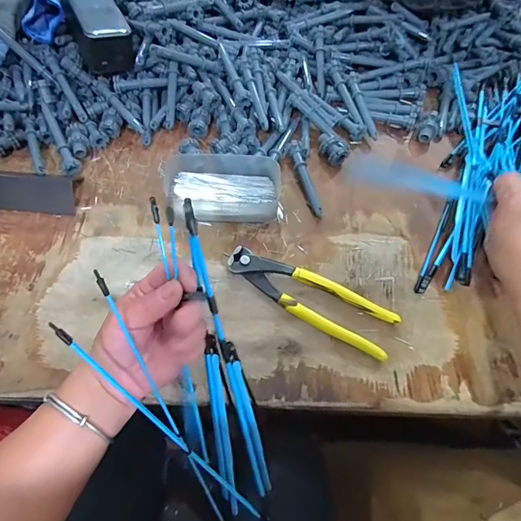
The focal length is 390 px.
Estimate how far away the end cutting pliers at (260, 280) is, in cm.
37.4
